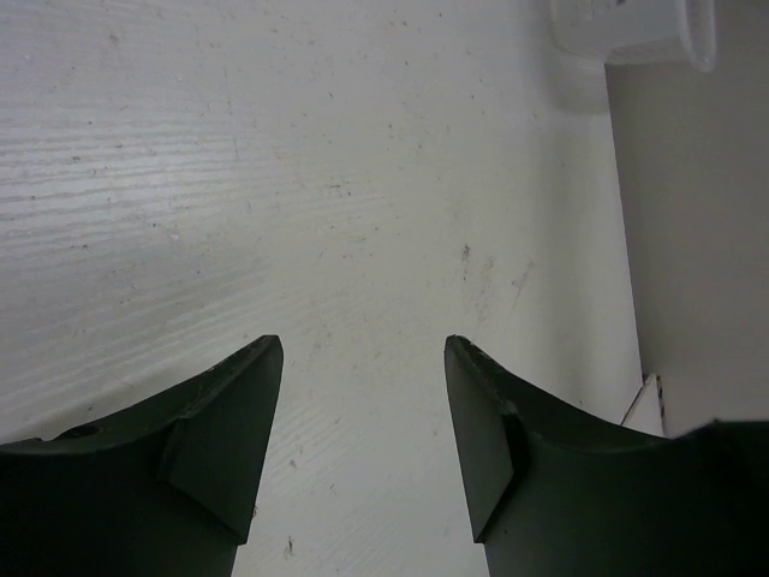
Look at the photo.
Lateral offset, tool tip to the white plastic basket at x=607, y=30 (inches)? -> right by 8.0
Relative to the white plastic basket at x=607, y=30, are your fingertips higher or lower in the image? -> lower
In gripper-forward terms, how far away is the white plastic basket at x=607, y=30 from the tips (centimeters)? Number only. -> 34.7
